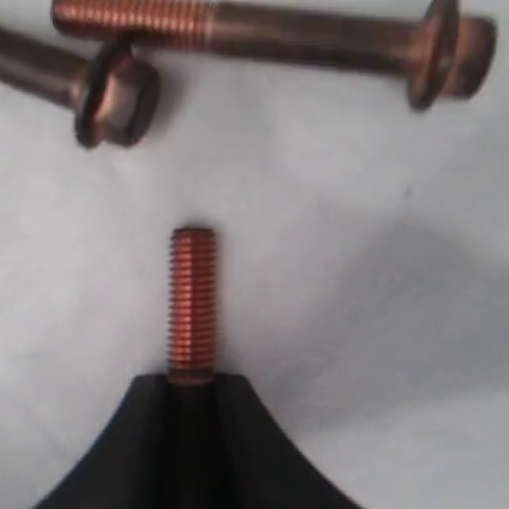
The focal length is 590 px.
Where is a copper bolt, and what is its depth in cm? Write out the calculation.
Position in the image: (192, 301)
Edges: (191, 374), (195, 227)
Size in the image = √((195 − 191)² + (374 − 227)²) = 147 px
Physical size ≈ 2.8 cm
Distance from the camera = focal length × physical size / size in the image = 590 × 2.8 / 147 = 11.2 cm
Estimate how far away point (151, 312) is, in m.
0.12
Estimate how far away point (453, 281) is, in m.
0.11
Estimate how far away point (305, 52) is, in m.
0.10
